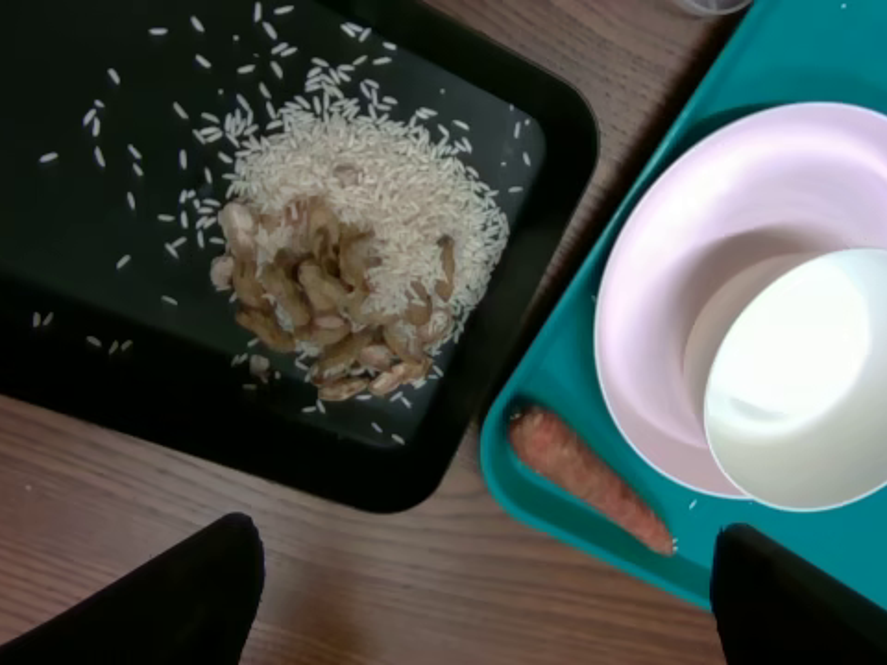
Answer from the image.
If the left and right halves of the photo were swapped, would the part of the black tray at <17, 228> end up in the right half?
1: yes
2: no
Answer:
1
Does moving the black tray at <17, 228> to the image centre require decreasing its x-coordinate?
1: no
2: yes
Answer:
1
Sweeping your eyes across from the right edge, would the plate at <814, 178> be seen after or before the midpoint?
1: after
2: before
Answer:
2
